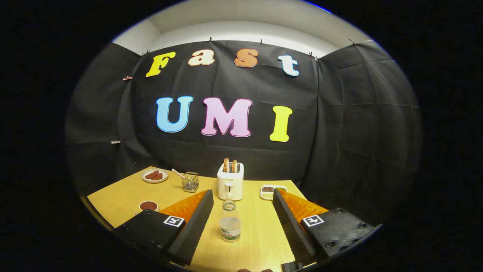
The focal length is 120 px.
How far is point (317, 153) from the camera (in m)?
0.85
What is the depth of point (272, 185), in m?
0.66
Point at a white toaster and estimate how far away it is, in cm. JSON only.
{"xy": [230, 180], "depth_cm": 50.0}
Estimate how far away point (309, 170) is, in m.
0.91
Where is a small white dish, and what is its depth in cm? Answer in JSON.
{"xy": [149, 171], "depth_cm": 68.7}
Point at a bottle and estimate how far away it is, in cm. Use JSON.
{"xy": [230, 224], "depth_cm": 23.4}
